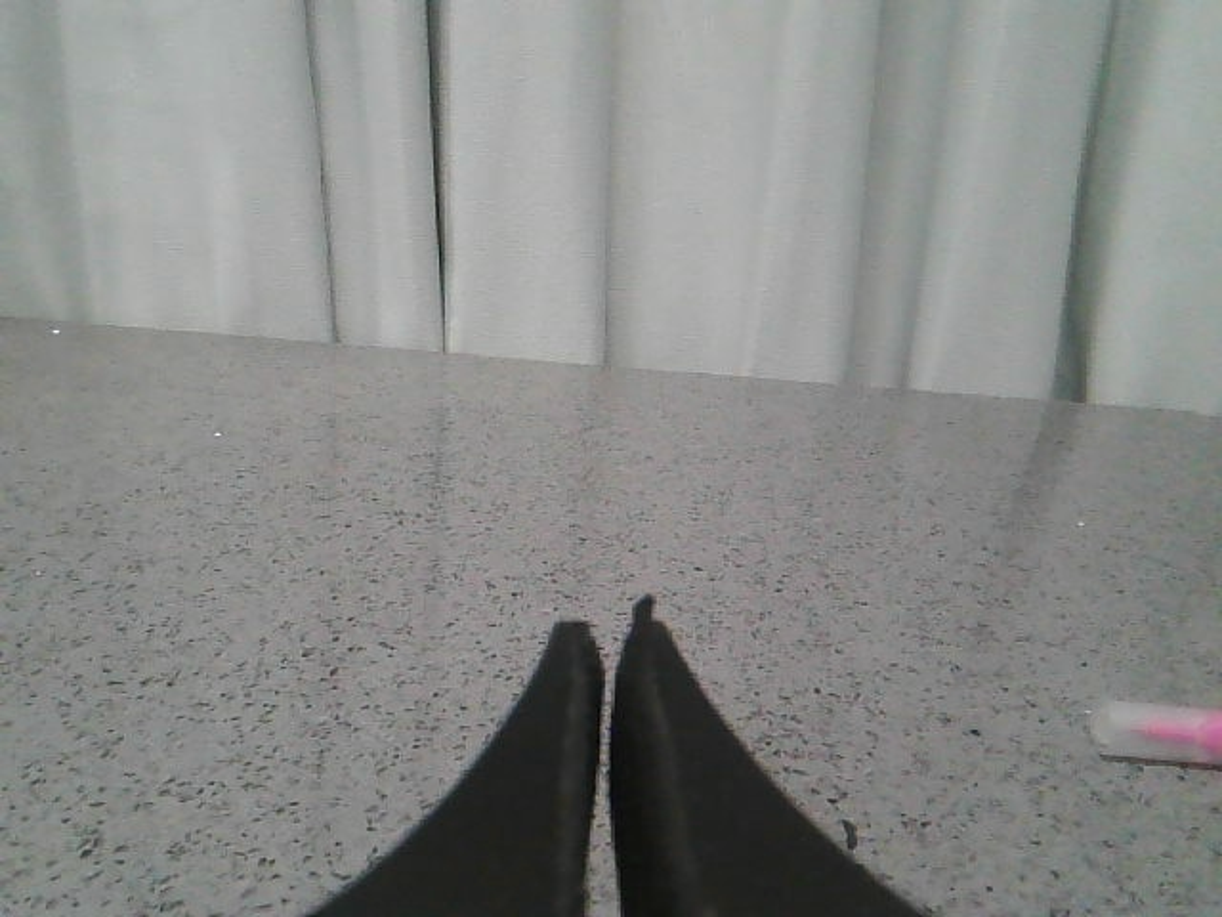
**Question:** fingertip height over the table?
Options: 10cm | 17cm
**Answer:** 10cm

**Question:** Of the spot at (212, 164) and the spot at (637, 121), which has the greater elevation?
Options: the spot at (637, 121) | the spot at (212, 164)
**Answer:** the spot at (637, 121)

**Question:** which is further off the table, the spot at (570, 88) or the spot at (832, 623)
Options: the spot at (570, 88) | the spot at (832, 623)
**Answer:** the spot at (570, 88)

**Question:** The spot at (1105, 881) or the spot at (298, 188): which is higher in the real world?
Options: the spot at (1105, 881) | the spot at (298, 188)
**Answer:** the spot at (298, 188)

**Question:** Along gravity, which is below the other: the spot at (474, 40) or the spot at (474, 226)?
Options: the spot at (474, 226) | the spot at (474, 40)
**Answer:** the spot at (474, 226)

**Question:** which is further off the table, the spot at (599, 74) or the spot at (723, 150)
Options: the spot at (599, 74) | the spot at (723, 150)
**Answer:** the spot at (599, 74)

